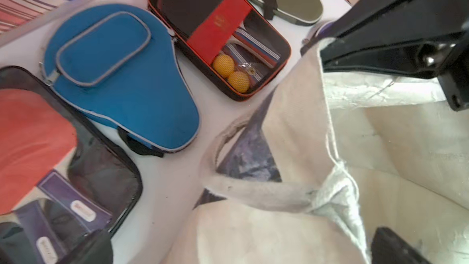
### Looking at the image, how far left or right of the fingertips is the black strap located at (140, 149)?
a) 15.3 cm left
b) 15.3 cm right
a)

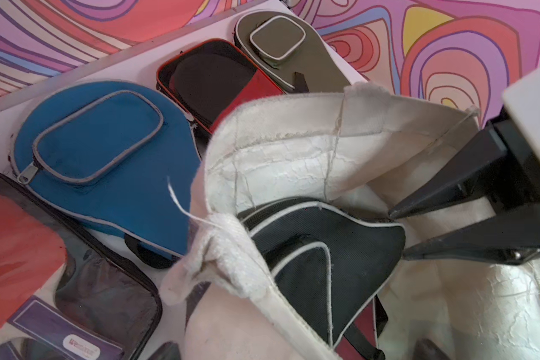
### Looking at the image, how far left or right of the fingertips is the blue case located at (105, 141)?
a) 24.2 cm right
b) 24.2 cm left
b)

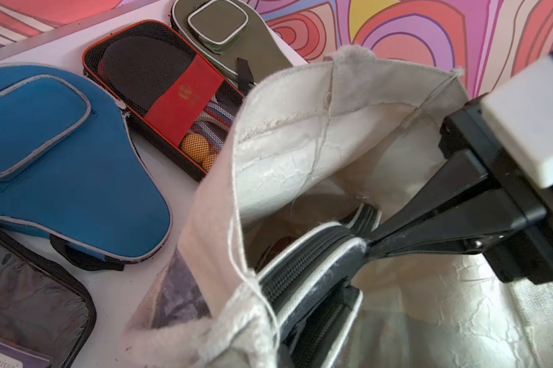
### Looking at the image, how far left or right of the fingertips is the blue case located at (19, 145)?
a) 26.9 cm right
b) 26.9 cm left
b)

